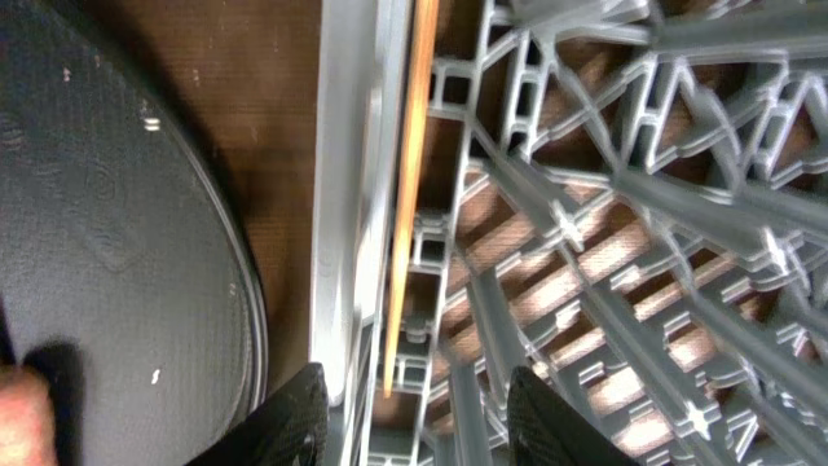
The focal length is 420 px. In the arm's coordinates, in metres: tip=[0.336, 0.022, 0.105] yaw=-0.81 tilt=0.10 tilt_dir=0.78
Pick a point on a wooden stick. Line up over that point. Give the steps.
Wooden stick: pixel (406, 209)
Spot straight below the gripper: (411, 250)
Gap right in the image ≈ -0.003 m
Gap up in the image ≈ 0.018 m
Image right, in the arm's axes = (cos(yaw), sin(yaw)) = (cos(-0.81), sin(-0.81)) = (0.689, -0.724)
Image up, in the arm's axes = (-sin(yaw), cos(yaw)) = (0.724, 0.689)
Move = gap right × image right + gap up × image up = -0.003 × (0.689, -0.724) + 0.018 × (0.724, 0.689) = (0.011, 0.015) m
Goal = tip + move = (0.336, 0.022) + (0.011, 0.015) = (0.347, 0.037) m
Length of the move = √(0.011² + 0.015²) = 0.019 m
Lined up before the move (within 0.02 m)? 0.019 < 0.02, so yes
